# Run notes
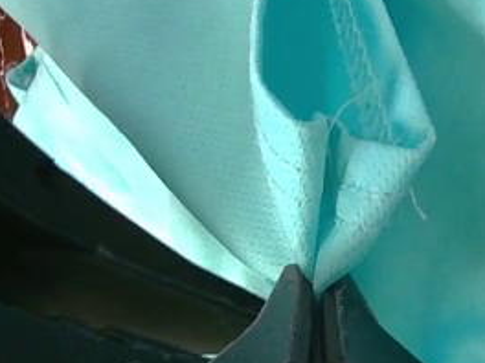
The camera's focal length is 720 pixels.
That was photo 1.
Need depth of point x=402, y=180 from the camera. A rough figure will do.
13 cm
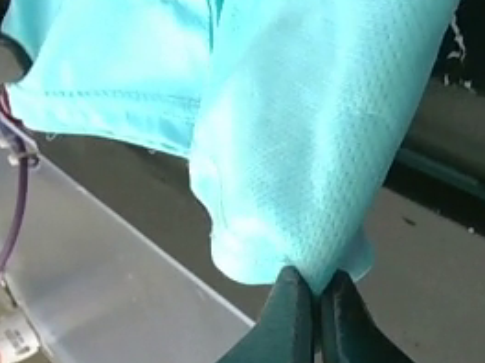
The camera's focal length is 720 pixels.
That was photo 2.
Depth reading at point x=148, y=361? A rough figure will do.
57 cm
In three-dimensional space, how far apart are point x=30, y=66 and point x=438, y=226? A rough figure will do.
16 cm
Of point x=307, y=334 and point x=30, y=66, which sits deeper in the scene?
point x=30, y=66
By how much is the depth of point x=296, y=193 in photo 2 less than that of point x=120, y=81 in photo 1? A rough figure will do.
6 cm
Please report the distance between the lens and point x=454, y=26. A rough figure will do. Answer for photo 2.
18 cm
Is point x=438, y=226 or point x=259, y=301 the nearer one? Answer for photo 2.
point x=438, y=226
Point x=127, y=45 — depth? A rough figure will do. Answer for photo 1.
20 cm
